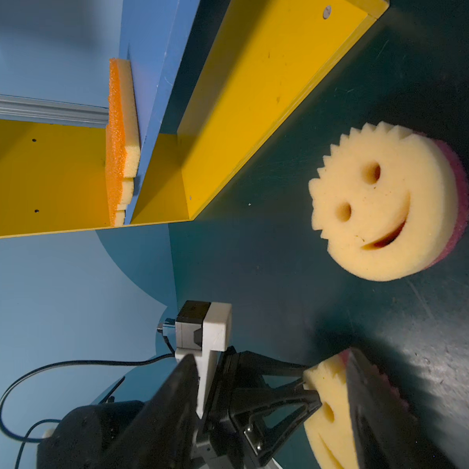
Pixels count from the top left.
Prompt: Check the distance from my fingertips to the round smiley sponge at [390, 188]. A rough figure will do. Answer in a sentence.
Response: From the end effector fingertips to the round smiley sponge at [390, 188] it is 13cm.

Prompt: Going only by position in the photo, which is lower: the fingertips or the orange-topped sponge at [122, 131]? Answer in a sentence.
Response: In the photo, the fingertips appear lower than the orange-topped sponge at [122, 131].

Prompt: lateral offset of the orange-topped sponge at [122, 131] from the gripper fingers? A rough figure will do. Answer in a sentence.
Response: To line the gripper up with the orange-topped sponge at [122, 131], it needs to move 15cm left.

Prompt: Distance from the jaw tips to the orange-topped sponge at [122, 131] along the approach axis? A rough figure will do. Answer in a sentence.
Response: The orange-topped sponge at [122, 131] lies ahead of the gripper tips, along the gripper axis, by 23cm.

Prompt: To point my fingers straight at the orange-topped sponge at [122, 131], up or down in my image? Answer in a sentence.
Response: Pointing the TCP at the orange-topped sponge at [122, 131] means moving it in the image up.

